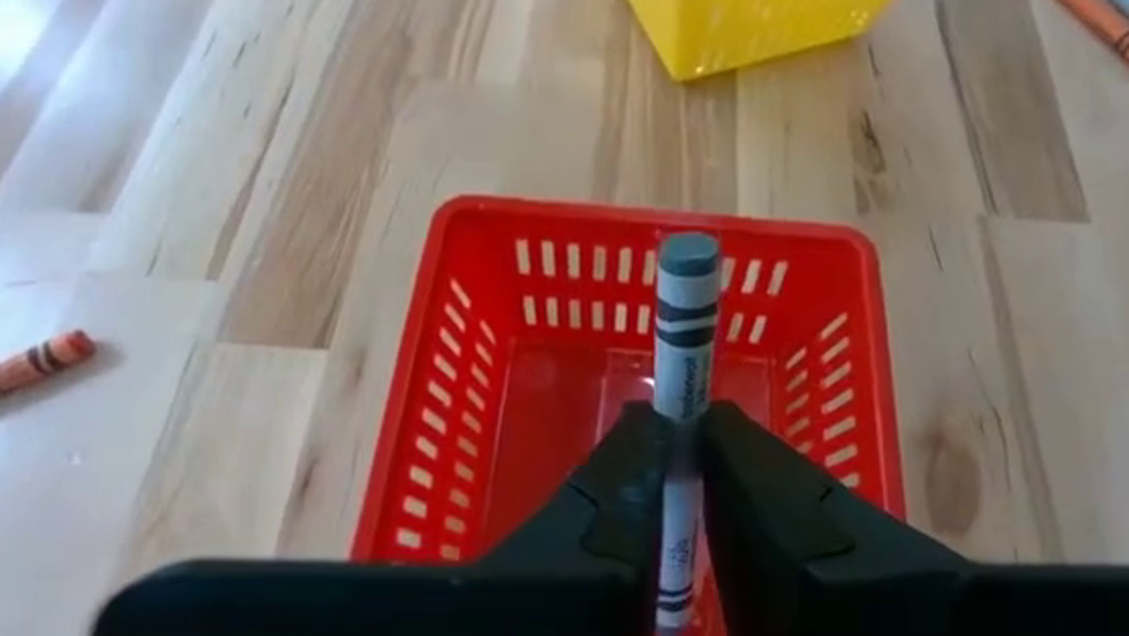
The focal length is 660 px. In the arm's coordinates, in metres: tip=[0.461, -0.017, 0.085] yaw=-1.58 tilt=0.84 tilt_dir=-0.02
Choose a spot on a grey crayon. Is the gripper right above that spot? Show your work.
Grey crayon: pixel (681, 336)
Going straight down, the gripper lands at: (686, 435)
Offset right in the image: about -0.003 m
Offset up in the image: about 0.006 m
Image right, in the arm's axes = (cos(yaw), sin(yaw)) = (cos(-1.58), sin(-1.58)) = (-0.009, -1.000)
Image up, in the arm's axes = (-sin(yaw), cos(yaw)) = (1.000, -0.009)
Move = offset right * image right + offset up * image up = -0.003 * (-0.009, -1.000) + 0.006 * (1.000, -0.009) = (0.006, 0.003) m
Target = tip + move = (0.461, -0.017) + (0.006, 0.003) = (0.467, -0.014) m
Length of the move = sqrt(0.006^2 + 0.003^2) = 0.007 m
Lined up (within 0.02 m)? 0.007 < 0.02, so yes
